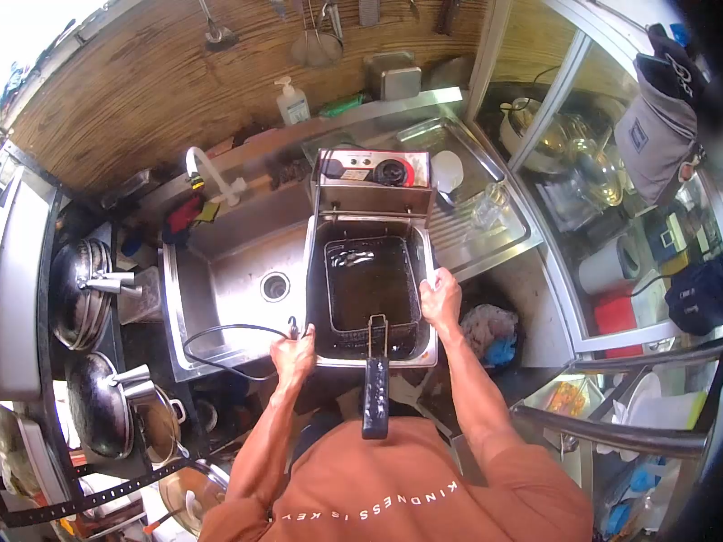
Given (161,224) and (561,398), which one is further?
(161,224)

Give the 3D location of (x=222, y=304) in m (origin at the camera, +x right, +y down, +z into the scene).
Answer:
(-0.519, 0.130, 0.950)

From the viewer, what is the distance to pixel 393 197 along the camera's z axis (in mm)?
629

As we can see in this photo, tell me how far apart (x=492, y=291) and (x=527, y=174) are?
0.588 metres

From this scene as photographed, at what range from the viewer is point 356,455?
0.338 metres

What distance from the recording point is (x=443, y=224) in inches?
30.53

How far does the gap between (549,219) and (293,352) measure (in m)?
0.894

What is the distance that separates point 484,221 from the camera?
733mm

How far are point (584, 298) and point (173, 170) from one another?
144.1cm

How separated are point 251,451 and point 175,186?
821mm

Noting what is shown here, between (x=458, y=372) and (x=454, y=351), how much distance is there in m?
0.040

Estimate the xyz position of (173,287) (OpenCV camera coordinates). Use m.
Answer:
(-0.584, 0.054, 0.724)

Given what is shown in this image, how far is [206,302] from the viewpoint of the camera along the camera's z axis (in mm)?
944

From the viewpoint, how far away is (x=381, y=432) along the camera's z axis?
365 millimetres

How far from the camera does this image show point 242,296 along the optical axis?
0.973m

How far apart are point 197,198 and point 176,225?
119 millimetres

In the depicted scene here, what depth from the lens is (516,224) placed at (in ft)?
2.512

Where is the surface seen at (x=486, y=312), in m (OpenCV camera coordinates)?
(0.599, 0.195, 1.224)

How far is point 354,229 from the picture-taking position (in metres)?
0.616
